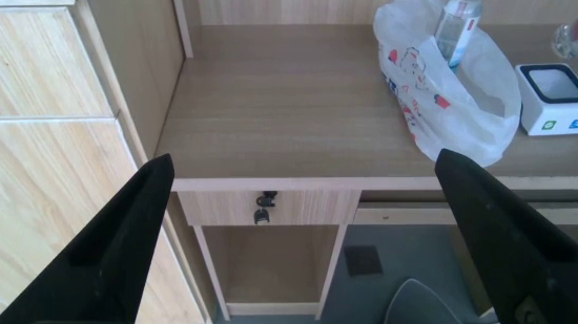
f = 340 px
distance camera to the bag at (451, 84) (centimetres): 46.9
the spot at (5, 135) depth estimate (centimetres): 40.7
